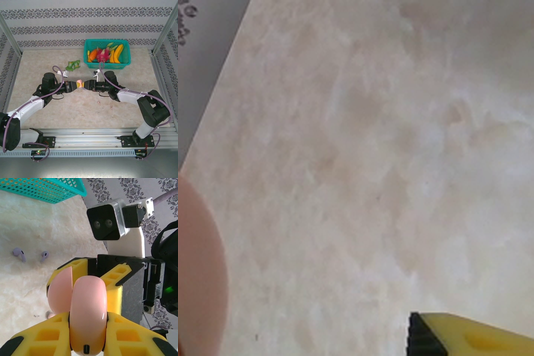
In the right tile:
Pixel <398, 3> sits 37.8cm from the camera.
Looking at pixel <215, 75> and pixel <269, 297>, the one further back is pixel <215, 75>.
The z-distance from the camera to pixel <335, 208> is 37.8cm.
